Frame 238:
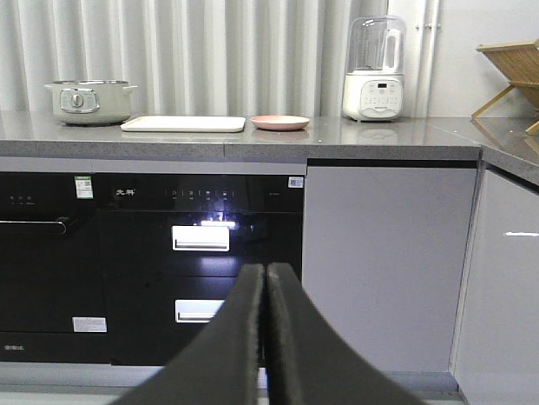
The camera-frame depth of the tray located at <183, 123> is 1.43 metres.
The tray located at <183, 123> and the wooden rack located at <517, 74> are 1.17 metres apart.
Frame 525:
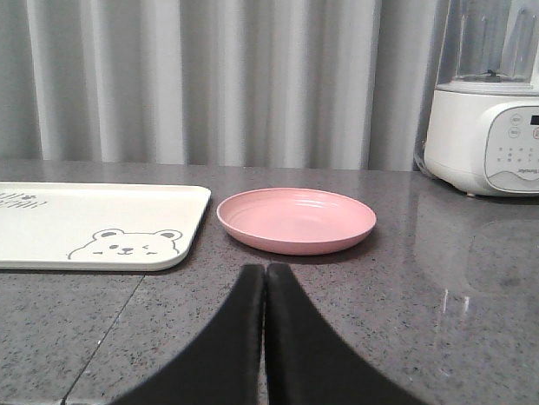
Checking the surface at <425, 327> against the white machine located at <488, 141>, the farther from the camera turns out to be the white machine located at <488, 141>.
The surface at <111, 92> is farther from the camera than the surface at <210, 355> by 0.77 metres.
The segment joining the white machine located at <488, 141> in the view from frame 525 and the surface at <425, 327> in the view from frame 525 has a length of 0.39 metres.
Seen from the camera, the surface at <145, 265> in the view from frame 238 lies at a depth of 1.27 metres.
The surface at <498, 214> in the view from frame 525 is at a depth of 0.63 metres.
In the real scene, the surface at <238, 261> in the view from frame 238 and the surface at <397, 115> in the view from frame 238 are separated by 0.78 metres, point to point.
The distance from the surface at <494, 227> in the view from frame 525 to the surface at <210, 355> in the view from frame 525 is 0.59 metres.
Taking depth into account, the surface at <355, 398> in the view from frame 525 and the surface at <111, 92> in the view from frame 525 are 0.89 metres apart.
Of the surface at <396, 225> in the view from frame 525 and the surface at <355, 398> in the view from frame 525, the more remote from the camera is the surface at <396, 225> in the view from frame 525.
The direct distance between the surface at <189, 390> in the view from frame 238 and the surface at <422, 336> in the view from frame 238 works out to 1.41 metres.
